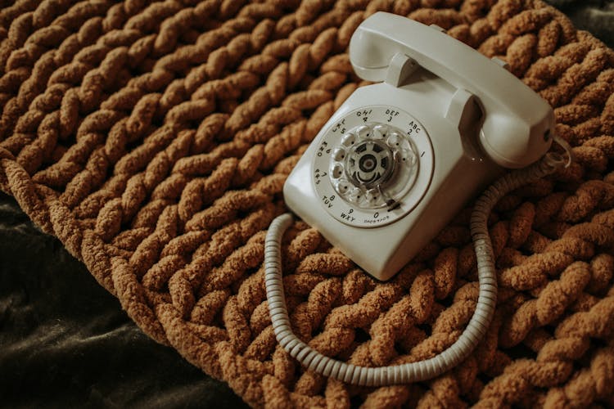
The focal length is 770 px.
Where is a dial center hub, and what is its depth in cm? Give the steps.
Pixel: (369, 164)
Opposite edges: (346, 174), (392, 154)
Apparent span = sqrt((392 - 346)**2 + (174 - 154)**2) = 50 px
True span ~ 4.9 cm
Distance = focal length * true span / apparent span = 770 * 4.9 / 50 = 75.5 cm
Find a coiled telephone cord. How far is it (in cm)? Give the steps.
Pixel: (466, 335)
Opposite edges: (291, 355), (569, 164)
Apparent span = sqrt((569 - 291)**2 + (355 - 164)**2) = 337 px
True span ~ 31.5 cm
Distance = focal length * true span / apparent span = 770 * 31.5 / 337 = 72.0 cm
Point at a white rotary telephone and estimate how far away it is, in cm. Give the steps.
Pixel: (413, 169)
Opposite edges: (321, 372), (465, 45)
Apparent span = sqrt((465 - 321)**2 + (372 - 45)**2) = 357 px
True span ~ 34.7 cm
Distance = focal length * true span / apparent span = 770 * 34.7 / 357 = 74.8 cm
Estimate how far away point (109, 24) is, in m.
0.898
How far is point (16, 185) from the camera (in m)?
0.805
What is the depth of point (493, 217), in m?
0.770
